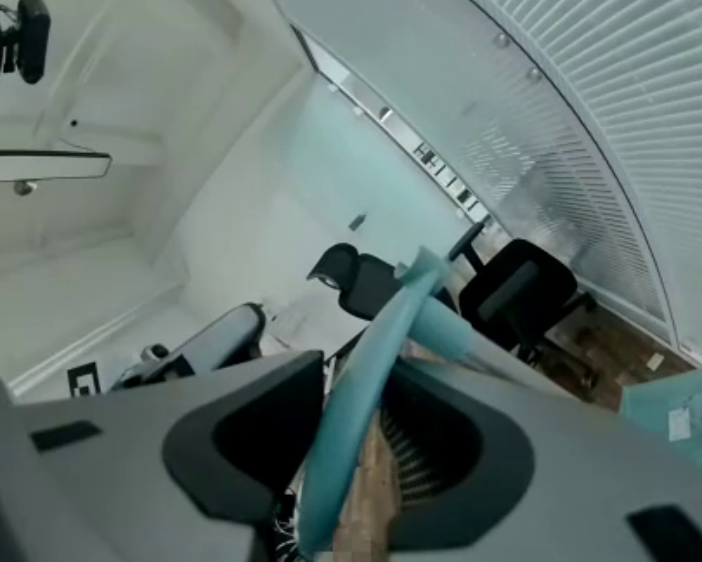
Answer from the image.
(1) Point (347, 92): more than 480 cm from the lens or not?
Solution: no
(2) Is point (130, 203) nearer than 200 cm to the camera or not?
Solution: no
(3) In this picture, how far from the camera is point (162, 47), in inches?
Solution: around 60 in
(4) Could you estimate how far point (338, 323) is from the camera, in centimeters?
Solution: around 296 cm
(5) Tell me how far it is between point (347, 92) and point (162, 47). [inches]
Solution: around 74 in
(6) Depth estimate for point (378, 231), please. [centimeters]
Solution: around 253 cm
